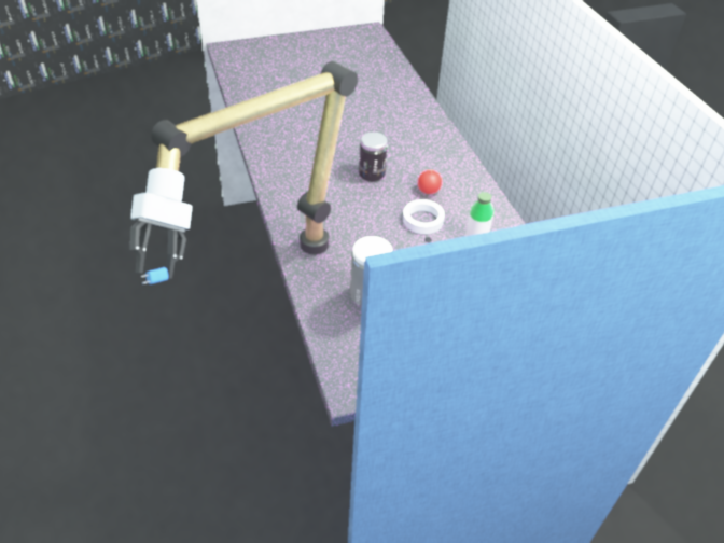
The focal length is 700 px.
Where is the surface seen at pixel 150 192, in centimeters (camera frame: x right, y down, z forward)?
(-39.9, -14.9, 130.6)

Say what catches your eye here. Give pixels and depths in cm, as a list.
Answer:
- jar (373, 156): 178.9 cm
- bottle (481, 216): 162.0 cm

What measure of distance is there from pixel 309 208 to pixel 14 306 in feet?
4.721

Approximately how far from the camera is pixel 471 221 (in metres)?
1.645

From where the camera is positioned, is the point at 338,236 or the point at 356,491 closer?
the point at 356,491

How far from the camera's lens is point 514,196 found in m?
2.376

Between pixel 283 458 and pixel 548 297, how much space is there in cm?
131.5

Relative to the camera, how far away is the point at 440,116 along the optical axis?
6.831ft

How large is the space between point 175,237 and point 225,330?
1.101 meters

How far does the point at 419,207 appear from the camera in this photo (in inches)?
69.76

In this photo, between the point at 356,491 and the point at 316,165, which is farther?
the point at 316,165

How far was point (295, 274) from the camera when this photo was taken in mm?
1606

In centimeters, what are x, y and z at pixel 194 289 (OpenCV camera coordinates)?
(-61.0, 6.5, 252.7)

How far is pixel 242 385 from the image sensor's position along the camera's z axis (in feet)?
7.361

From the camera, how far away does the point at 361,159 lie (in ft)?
5.960

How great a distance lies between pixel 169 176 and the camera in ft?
4.294

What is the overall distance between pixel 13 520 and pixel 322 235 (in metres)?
1.190

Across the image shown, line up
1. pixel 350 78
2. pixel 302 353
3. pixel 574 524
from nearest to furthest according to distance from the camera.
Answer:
1. pixel 350 78
2. pixel 574 524
3. pixel 302 353
